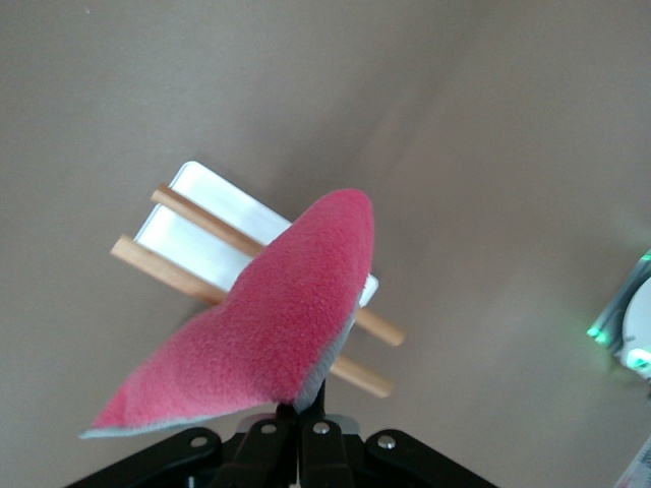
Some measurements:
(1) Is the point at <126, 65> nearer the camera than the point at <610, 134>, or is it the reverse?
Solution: The point at <126, 65>
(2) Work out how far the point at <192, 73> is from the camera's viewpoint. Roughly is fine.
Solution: 36 cm
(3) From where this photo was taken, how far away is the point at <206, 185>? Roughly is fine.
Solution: 38 cm
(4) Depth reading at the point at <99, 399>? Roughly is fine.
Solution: 40 cm
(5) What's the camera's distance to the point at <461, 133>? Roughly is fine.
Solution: 45 cm
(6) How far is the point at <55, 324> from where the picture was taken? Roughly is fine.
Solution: 38 cm
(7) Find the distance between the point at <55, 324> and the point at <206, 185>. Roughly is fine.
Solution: 20 cm
